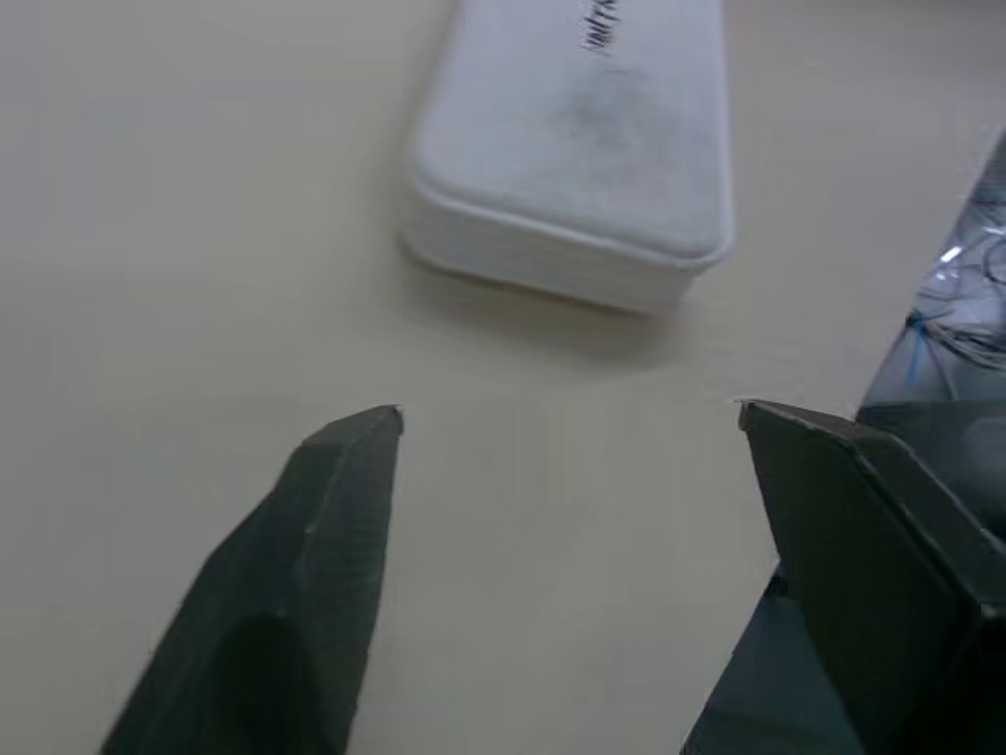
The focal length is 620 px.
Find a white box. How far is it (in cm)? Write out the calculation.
Position in the image: (571, 156)
Edge pixels: (411, 155), (726, 155)
Span in pixels = 726 - 411 = 315 px
Actual span: about 8.2 cm
Depth = focal length * actual span / span in pixels = 620 * 8.2 / 315 = 16.1 cm
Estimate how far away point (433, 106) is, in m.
0.155
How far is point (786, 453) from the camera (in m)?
0.087
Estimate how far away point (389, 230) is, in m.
0.171
